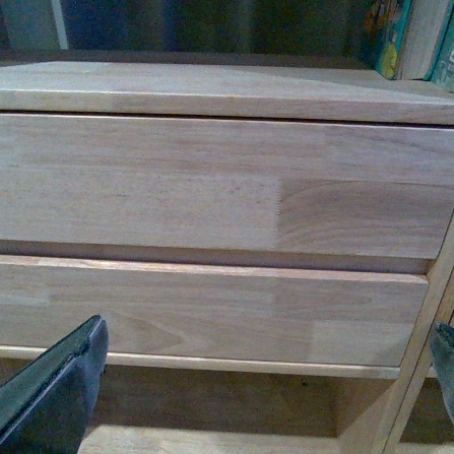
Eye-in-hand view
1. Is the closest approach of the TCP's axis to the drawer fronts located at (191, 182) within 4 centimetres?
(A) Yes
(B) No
(B)
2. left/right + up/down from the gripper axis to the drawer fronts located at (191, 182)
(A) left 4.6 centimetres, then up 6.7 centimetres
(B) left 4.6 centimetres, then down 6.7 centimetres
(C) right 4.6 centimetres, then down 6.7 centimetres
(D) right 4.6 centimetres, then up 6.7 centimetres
(B)
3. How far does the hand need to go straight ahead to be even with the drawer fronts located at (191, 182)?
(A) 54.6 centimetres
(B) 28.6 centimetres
(B)
